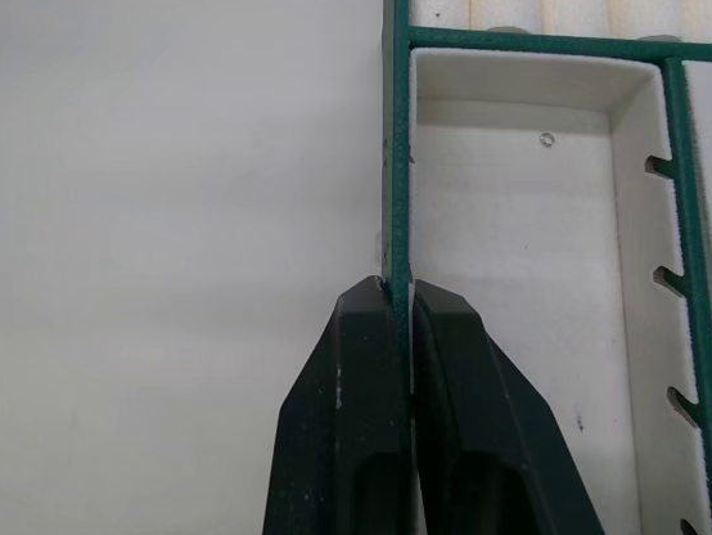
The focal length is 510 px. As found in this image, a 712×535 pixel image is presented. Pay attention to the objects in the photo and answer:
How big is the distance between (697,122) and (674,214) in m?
0.021

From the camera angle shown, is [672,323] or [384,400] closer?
[384,400]

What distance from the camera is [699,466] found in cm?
9.0

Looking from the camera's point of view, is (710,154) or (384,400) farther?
(710,154)

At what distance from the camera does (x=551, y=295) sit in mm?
114

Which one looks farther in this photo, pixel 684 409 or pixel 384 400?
pixel 684 409

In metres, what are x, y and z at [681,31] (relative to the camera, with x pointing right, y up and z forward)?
(0.075, 0.054, 0.112)

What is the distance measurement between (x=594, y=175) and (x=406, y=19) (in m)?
0.058

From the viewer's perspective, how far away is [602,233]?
0.118 meters

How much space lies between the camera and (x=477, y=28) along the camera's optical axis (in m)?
0.110

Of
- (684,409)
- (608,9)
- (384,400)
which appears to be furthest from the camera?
(608,9)

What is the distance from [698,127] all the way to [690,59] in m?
0.017

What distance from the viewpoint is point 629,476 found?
10.8 cm

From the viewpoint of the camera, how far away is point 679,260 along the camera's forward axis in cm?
9.9

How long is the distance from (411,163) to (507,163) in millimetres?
35

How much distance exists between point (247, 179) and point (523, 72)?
104 millimetres

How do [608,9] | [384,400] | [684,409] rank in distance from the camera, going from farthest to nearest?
[608,9] → [684,409] → [384,400]

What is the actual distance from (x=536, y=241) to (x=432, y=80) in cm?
4.4

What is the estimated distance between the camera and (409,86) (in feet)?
0.338

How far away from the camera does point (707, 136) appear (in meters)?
0.104

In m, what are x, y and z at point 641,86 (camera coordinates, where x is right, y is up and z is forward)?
(0.066, 0.042, 0.113)

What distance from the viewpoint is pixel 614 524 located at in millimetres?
106

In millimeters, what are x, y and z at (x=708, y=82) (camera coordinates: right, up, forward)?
(77, 40, 107)
